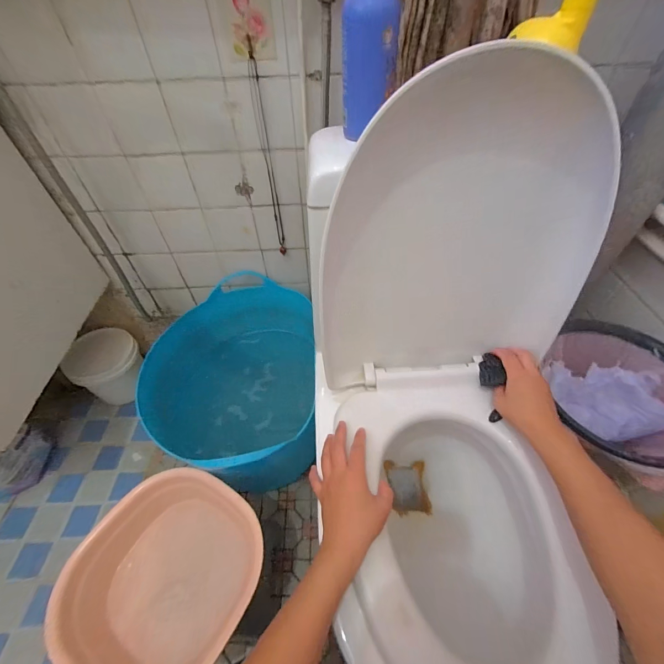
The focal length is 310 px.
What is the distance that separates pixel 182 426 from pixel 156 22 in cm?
70.1

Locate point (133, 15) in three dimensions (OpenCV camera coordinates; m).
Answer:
(-0.297, -0.473, 0.465)

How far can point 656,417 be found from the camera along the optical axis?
498 millimetres

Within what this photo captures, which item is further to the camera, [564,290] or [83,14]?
[83,14]

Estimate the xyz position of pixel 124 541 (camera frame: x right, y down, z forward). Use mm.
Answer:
(-363, 366, 544)

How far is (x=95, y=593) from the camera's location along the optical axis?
496mm

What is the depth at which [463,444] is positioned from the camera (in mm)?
639

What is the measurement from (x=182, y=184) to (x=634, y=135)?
0.79m

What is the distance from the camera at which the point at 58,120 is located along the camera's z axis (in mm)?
567

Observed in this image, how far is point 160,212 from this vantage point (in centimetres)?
69.8

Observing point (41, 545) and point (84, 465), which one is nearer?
point (41, 545)

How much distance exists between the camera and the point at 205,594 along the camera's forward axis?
1.690 feet

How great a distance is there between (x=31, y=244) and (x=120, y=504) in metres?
0.53

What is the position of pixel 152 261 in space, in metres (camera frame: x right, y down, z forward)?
(-0.458, -0.180, 0.794)

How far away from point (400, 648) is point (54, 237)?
91.1 cm

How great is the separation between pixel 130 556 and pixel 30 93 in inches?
32.19

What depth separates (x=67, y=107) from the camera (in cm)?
55.4

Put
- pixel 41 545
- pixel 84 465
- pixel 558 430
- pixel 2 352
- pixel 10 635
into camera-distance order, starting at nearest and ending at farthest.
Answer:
pixel 558 430 < pixel 2 352 < pixel 10 635 < pixel 41 545 < pixel 84 465

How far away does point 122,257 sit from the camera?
77.2 cm

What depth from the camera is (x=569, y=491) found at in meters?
0.34

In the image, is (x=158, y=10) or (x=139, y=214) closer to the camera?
(x=158, y=10)

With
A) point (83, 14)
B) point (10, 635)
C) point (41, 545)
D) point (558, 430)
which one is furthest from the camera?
point (41, 545)

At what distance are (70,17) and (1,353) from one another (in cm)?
55.6
